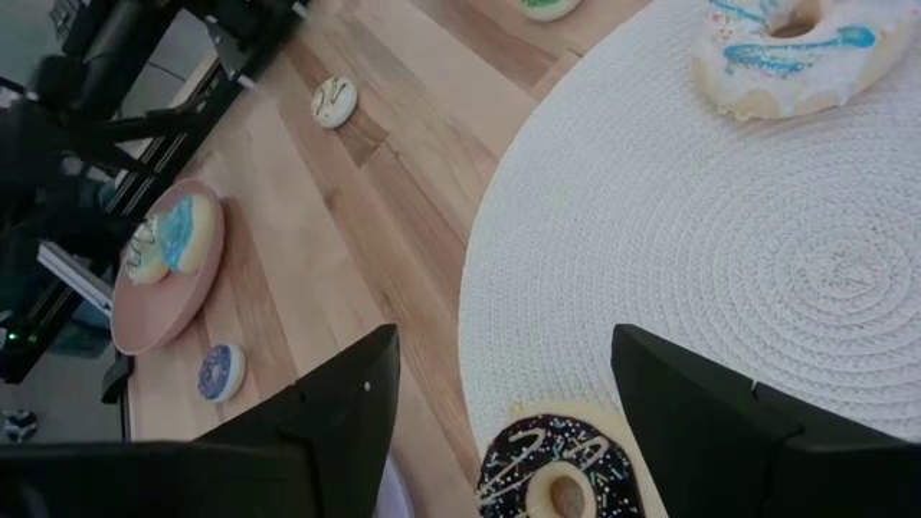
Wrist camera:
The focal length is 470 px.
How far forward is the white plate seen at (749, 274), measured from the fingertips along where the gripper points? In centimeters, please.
roughly 9.6cm

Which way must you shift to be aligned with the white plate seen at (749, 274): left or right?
right

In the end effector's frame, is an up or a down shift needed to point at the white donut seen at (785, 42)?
up

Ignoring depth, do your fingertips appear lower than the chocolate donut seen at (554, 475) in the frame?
no

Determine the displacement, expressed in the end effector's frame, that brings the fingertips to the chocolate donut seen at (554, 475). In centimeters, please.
2.9cm to the right, 9.9cm down and 6.1cm forward

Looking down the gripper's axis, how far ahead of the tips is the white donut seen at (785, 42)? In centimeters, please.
roughly 12.3cm

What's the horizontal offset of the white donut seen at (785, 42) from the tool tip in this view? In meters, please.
0.126m to the right

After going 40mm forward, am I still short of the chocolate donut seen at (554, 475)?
yes

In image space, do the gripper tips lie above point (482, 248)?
no

